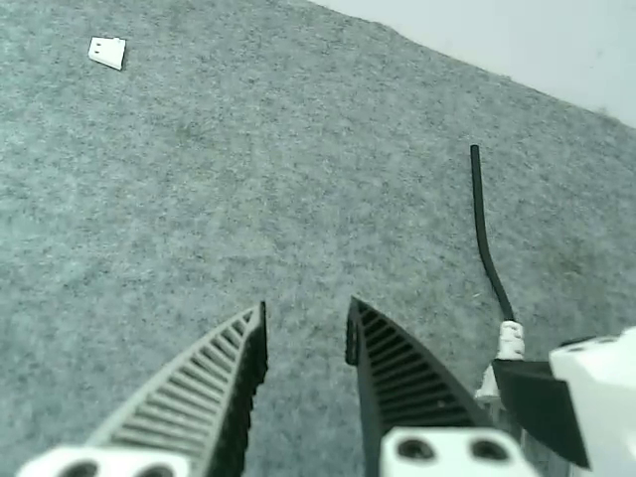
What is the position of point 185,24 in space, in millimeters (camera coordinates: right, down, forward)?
(-67, -114, 246)

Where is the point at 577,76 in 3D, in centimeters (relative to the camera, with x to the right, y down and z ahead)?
(16.7, -9.9, 28.2)

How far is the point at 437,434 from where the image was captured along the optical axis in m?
0.075

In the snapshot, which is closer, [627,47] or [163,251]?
[163,251]

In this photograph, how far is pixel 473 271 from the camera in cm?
22.9

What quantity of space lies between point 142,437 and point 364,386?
46 mm

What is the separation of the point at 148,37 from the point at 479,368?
0.233m

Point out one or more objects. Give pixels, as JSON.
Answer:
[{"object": "small white scrap", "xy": [105, 52]}]

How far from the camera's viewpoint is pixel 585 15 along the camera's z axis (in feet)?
0.914

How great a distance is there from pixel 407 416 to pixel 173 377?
48 millimetres

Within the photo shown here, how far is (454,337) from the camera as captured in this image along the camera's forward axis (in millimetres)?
213

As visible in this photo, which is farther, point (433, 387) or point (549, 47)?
point (549, 47)

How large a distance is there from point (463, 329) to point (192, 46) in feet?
0.657

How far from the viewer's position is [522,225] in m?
0.246

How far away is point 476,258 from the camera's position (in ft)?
0.762

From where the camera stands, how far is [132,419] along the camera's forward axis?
0.275ft

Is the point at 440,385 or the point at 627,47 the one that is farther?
the point at 627,47

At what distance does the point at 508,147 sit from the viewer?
0.865 ft
